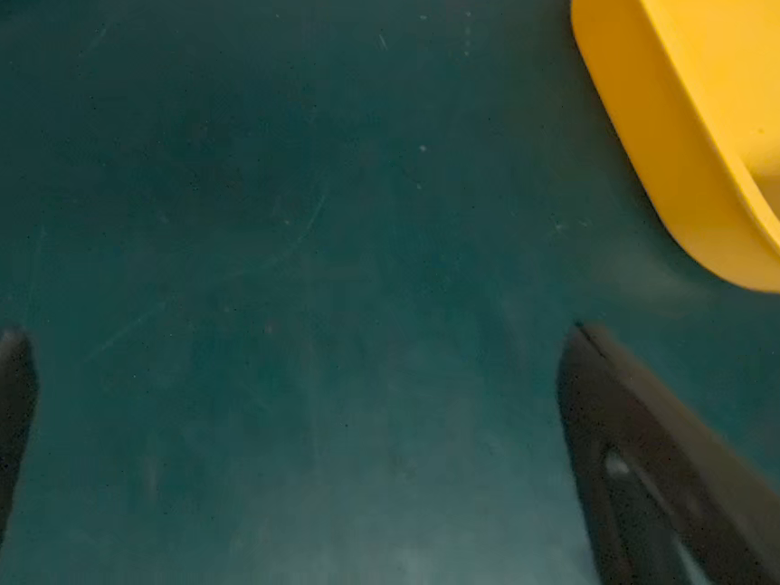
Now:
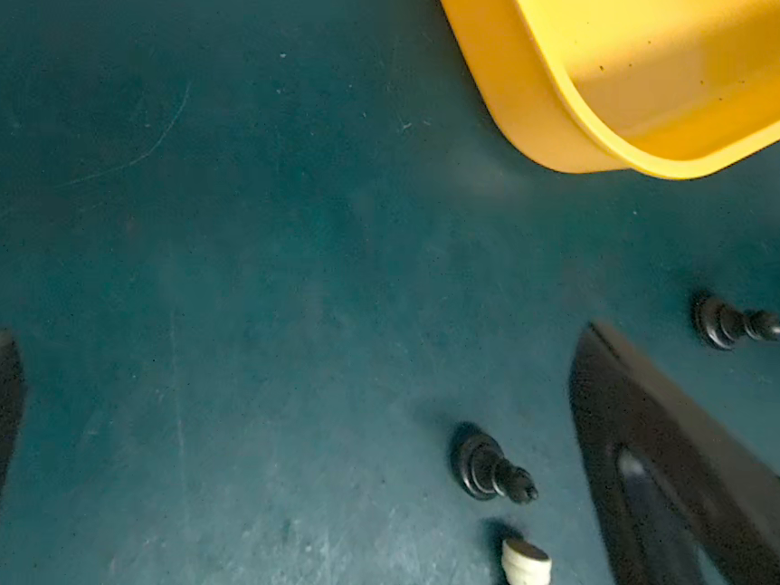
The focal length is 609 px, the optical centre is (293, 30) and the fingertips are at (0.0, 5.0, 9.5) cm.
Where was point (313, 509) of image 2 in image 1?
out of view
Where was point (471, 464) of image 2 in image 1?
out of view
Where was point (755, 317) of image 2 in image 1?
out of view
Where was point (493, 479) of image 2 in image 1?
out of view
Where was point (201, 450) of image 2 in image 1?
[346, 571]
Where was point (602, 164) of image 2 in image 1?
out of view
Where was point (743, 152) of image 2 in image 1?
out of view
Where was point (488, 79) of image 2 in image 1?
[653, 175]
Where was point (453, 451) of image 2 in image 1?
out of view
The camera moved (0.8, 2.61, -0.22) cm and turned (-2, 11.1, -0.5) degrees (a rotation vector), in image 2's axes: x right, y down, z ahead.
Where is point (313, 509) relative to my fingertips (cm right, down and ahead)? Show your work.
In image 1: out of view, so can't triangulate
Depth by eye ≈ 20.4 cm
Right of the camera ≈ 0.7 cm
Down from the camera ≈ 15.1 cm
From the fingertips = (right, down, depth) - fingertips = (0.7, 15.1, 20.4) - (0.0, 5.0, 9.5) = (0.7, 10.1, 10.9) cm
Would the fingertips close on that exact spot? no
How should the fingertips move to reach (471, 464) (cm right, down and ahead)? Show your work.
In image 1: out of view, so can't triangulate
Depth by eye ≈ 21.7 cm
Right of the camera ≈ 6.4 cm
Down from the camera ≈ 14.5 cm
From the fingertips = (right, down, depth) - fingertips = (6.4, 14.5, 21.7) - (0.0, 5.0, 9.5) = (6.4, 9.5, 12.2) cm
Would the fingertips close on that exact spot? no
